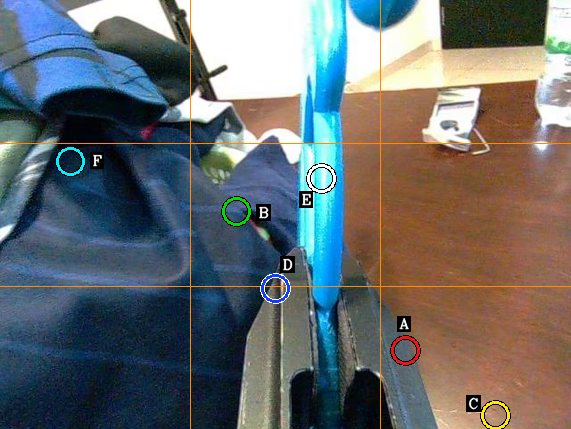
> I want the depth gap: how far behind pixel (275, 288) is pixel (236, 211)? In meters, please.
roughly 0.073 m
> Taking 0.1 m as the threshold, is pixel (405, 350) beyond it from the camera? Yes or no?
no
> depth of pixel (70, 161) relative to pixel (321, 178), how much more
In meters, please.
roughly 0.080 m
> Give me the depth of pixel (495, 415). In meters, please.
roughly 0.198 m
